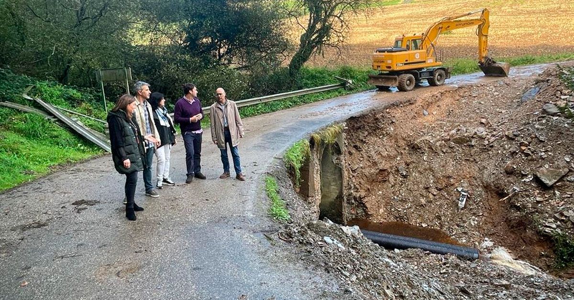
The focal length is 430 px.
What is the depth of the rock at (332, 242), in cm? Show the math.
Endpoints: (323, 238), (345, 247)
True size ~ 35.1 cm
Apparent size = sqrt((345 - 323)**2 + (247 - 238)**2) = 24 px
Depth = focal length * true size / apparent size = 430 * 35.1 / 24 = 628.9 cm
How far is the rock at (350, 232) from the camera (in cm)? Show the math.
Endpoints: (340, 227), (362, 233)
True size ~ 39.7 cm
Apparent size = sqrt((362 - 340)**2 + (233 - 227)**2) = 23 px
Depth = focal length * true size / apparent size = 430 * 39.7 / 23 = 742.2 cm
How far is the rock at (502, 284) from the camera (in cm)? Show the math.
Endpoints: (493, 282), (510, 287)
True size ~ 33.1 cm
Apparent size = sqrt((510 - 493)**2 + (287 - 282)**2) = 18 px
Depth = focal length * true size / apparent size = 430 * 33.1 / 18 = 790.7 cm
